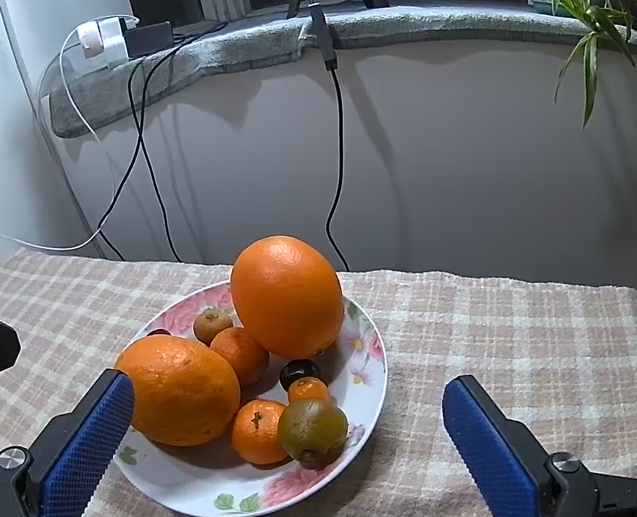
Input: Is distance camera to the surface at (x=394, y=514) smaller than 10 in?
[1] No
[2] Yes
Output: [2] Yes
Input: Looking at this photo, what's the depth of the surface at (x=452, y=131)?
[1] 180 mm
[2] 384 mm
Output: [2] 384 mm
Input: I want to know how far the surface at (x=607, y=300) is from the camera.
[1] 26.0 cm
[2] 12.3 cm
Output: [1] 26.0 cm
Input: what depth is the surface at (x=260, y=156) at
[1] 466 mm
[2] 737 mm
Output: [1] 466 mm
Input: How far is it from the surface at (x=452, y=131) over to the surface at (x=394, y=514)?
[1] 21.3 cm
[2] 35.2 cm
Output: [2] 35.2 cm
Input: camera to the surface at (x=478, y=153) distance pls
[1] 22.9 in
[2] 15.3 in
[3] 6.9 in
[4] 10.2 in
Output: [2] 15.3 in
